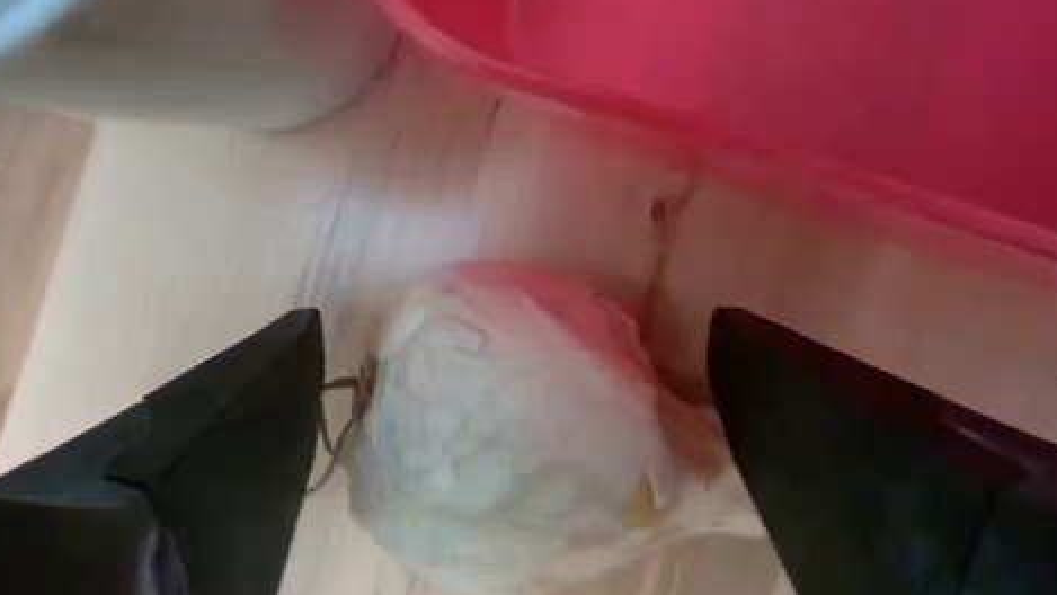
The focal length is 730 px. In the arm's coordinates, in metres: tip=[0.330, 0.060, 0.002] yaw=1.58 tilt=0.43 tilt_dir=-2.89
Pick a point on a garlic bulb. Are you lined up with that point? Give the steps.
Garlic bulb: at (496, 420)
Spot straight below the gripper: (516, 346)
Offset right in the picture ~ -0.002 m
Offset up in the picture ~ -0.006 m
Picture right, in the arm's axes = (cos(yaw), sin(yaw)) = (cos(1.58), sin(1.58)) = (-0.009, 1.000)
Picture up, in the arm's axes = (-sin(yaw), cos(yaw)) = (-1.000, -0.009)
Move = offset right * picture right + offset up * picture up = -0.002 * (-0.009, 1.000) + (-0.006) * (-1.000, -0.009) = (0.006, -0.002) m
New position = tip + move = (0.330, 0.060) + (0.006, -0.002) = (0.336, 0.058) m
Distance to move = sqrt(0.006**2 + (-0.002)**2) = 0.006 m
Lined up (within 0.02 m)? 0.006 < 0.02, so yes
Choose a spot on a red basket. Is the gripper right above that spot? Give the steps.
Red basket: at (803, 10)
Spot straight below the gripper: (516, 346)
Offset right in the picture ~ 0.043 m
Offset up in the picture ~ 0.051 m
Picture right, in the arm's axes = (cos(yaw), sin(yaw)) = (cos(1.58), sin(1.58)) = (-0.009, 1.000)
Picture up, in the arm's axes = (-sin(yaw), cos(yaw)) = (-1.000, -0.009)
Move = offset right * picture right + offset up * picture up = 0.043 * (-0.009, 1.000) + 0.051 * (-1.000, -0.009) = (-0.051, 0.043) m
New position = tip + move = (0.330, 0.060) + (-0.051, 0.043) = (0.279, 0.103) m
Distance to move = sqrt((-0.051)**2 + 0.043**2) = 0.067 m
Lined up (within 0.02 m)? 0.067 >= 0.02, so no
